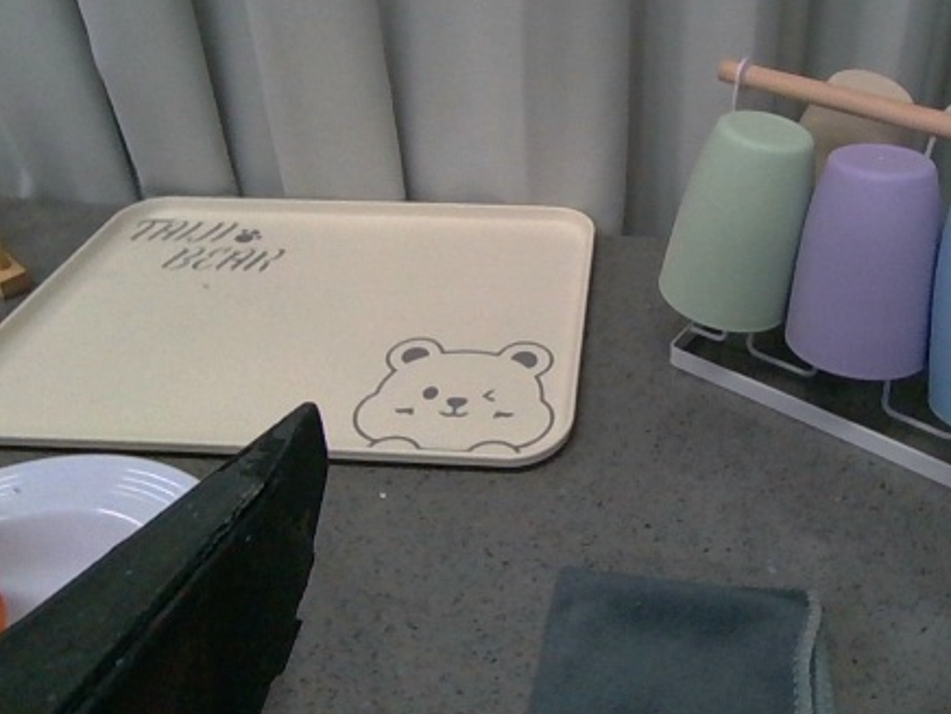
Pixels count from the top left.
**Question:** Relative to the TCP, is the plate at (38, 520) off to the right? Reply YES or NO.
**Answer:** NO

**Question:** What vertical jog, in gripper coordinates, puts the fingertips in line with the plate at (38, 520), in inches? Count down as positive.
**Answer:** 10.3

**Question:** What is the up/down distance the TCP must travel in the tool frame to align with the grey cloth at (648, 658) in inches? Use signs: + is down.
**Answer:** 10.6

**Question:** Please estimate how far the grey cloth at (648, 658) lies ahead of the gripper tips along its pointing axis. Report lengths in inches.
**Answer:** 5.9

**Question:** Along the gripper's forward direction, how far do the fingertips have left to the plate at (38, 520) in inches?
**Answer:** 8.4

